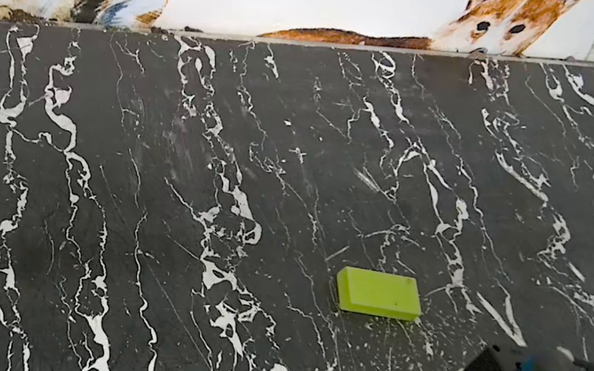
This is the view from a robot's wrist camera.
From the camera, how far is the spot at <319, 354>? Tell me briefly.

Looks like 15.2 inches.

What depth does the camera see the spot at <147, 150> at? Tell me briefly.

Approximately 16.2 inches.

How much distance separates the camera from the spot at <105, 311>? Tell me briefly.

Roughly 12.9 inches.

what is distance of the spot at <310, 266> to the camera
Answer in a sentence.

The spot at <310, 266> sits about 16.6 inches away.

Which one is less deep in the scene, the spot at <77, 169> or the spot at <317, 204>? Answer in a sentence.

The spot at <77, 169> is the nearer one.

